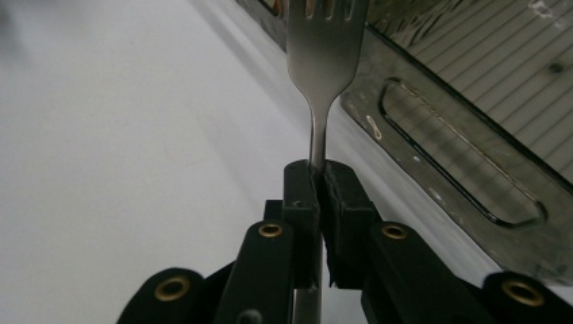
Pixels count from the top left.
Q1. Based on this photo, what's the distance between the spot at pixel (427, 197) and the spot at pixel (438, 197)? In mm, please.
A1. About 8 millimetres apart.

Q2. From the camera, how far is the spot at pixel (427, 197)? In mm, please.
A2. Depth: 170 millimetres.

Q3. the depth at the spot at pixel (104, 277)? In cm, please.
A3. 17.0 centimetres.

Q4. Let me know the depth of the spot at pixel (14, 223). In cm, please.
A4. Maybe 18.8 centimetres.

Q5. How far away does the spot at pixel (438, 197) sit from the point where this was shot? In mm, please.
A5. It's 162 millimetres away.

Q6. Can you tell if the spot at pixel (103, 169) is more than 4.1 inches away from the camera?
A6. yes

